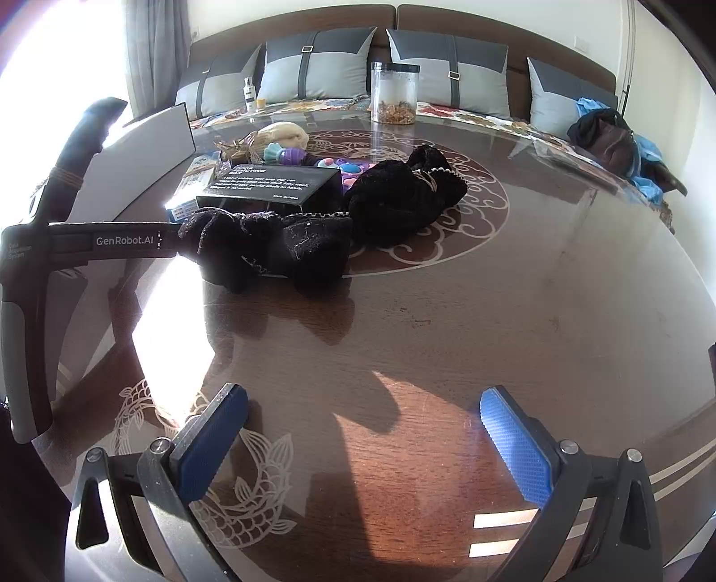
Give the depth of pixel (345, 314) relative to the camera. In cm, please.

14.3 cm

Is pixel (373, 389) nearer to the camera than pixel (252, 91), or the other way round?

pixel (373, 389)

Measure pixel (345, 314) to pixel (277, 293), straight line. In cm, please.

4.3 cm

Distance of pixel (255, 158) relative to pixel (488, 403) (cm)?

27.4 cm

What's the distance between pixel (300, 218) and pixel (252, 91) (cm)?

119.0 cm

